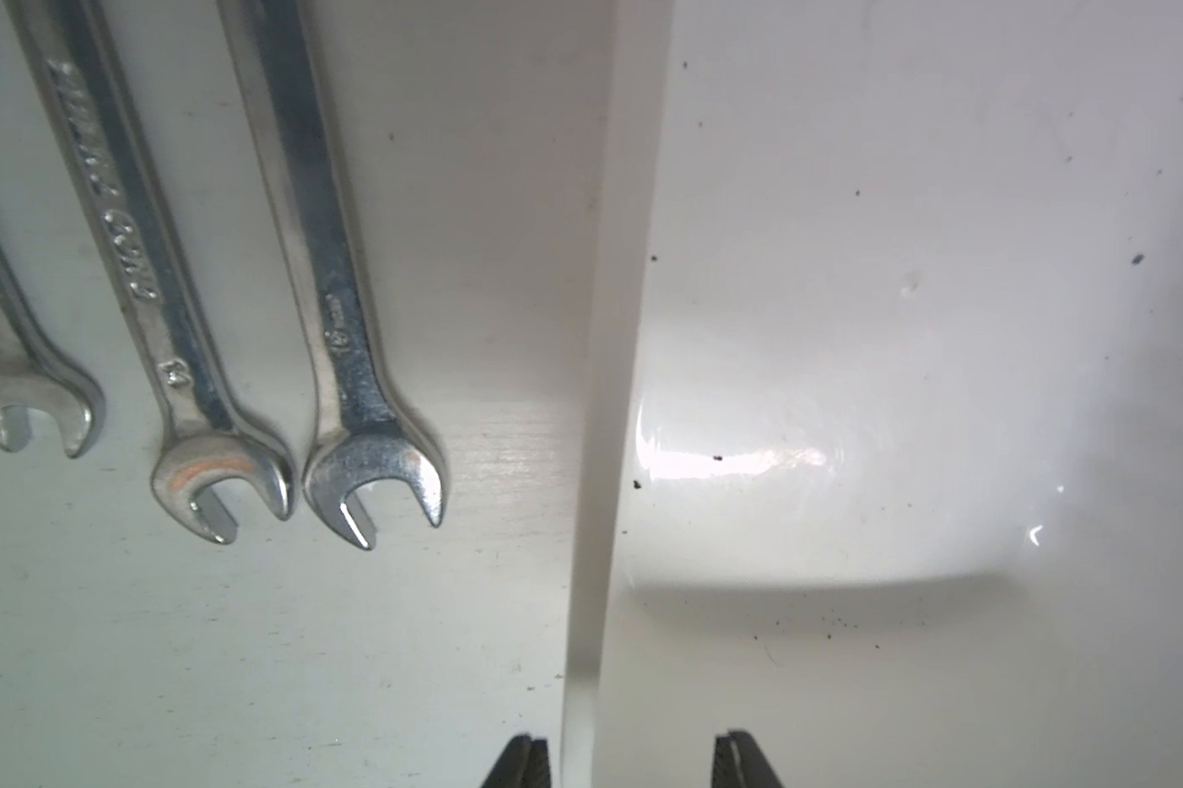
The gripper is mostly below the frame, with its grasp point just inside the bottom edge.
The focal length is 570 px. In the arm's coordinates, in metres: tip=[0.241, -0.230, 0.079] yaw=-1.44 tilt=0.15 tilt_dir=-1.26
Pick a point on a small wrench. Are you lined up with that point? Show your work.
Small wrench: pixel (371, 443)
Going straight down, the gripper lands at: (602, 520)
Gap right in the picture ~ -0.056 m
Gap up in the picture ~ 0.027 m
Picture right, in the arm's axes = (cos(yaw), sin(yaw)) = (cos(-1.44), sin(-1.44)) = (0.130, -0.991)
Picture up, in the arm's axes = (-sin(yaw), cos(yaw)) = (0.991, 0.130)
Move = gap right * picture right + gap up * picture up = -0.056 * (0.130, -0.991) + 0.027 * (0.991, 0.130) = (0.019, 0.059) m
Goal = tip + move = (0.241, -0.230) + (0.019, 0.059) = (0.260, -0.171) m
Distance to move = sqrt(0.019**2 + 0.059**2) = 0.062 m
Lined up (within 0.02 m)? 0.062 >= 0.02, so no
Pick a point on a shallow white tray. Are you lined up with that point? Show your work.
Shallow white tray: pixel (1018, 468)
Going straight down, the gripper lands at: (602, 520)
Gap right in the picture ~ 0.121 m
Gap up in the picture ~ 0.009 m
Picture right, in the arm's axes = (cos(yaw), sin(yaw)) = (cos(-1.44), sin(-1.44)) = (0.130, -0.991)
Picture up, in the arm's axes = (-sin(yaw), cos(yaw)) = (0.991, 0.130)
Move = gap right * picture right + gap up * picture up = 0.121 * (0.130, -0.991) + 0.009 * (0.991, 0.130) = (0.025, -0.119) m
Goal = tip + move = (0.241, -0.230) + (0.025, -0.119) = (0.266, -0.349) m
Distance to move = sqrt(0.025**2 + (-0.119)**2) = 0.122 m
Lined up (within 0.02 m)? 0.122 >= 0.02, so no
